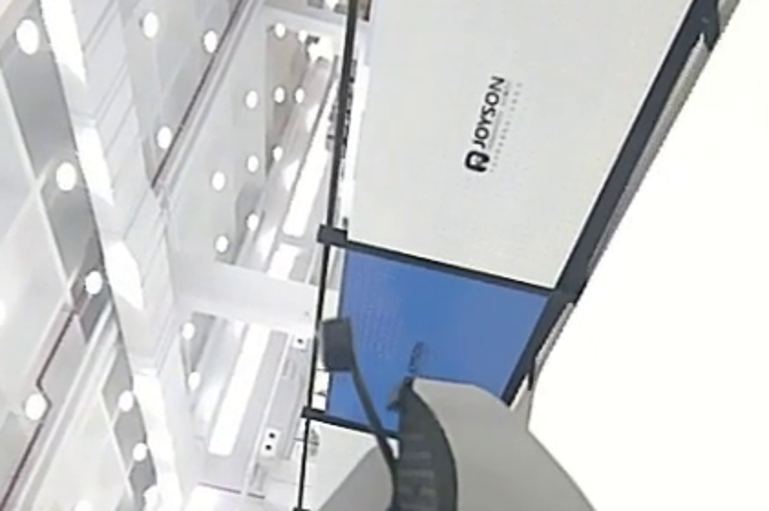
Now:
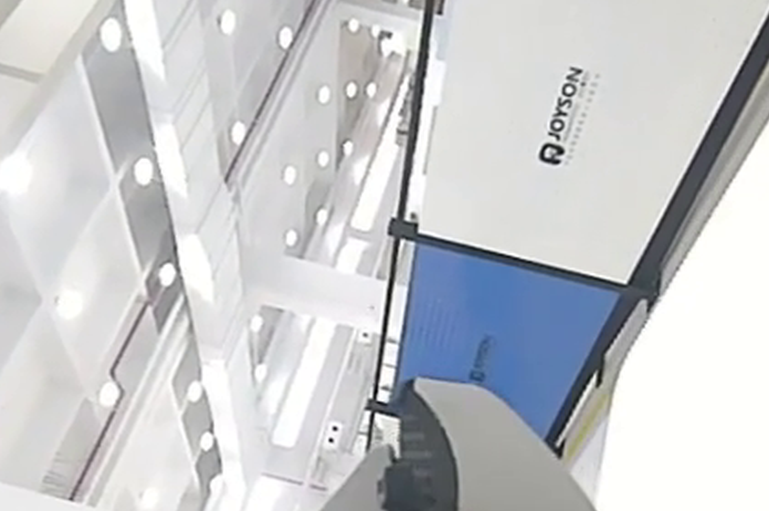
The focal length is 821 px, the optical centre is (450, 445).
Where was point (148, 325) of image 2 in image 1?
[75, 334]
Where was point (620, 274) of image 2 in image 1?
[547, 279]
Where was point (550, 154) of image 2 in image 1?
[476, 161]
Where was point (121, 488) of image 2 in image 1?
[51, 502]
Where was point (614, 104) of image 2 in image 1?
[536, 113]
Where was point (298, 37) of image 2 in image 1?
[224, 41]
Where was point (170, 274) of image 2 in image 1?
[97, 282]
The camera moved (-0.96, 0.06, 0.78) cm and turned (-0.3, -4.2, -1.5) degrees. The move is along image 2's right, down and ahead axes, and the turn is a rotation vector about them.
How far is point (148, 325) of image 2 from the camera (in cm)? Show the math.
Match in image 1: (75, 334)
Lens distortion: small
Without the rotation = (75, 334) rotated by (0.3, 4.2, 1.5) degrees = (148, 324)
Parallax in y = 324 - 325 = -1 px, too small to triangulate
Depth by eye ≈ 543.0 cm
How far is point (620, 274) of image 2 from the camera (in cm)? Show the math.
Match in image 1: (547, 279)
Lens distortion: small
Without the rotation = (547, 279) rotated by (0.3, 4.2, 1.5) degrees = (613, 276)
Parallax in x = 613 - 620 = -7 px, too small to triangulate
Depth by eye ≈ 259.8 cm
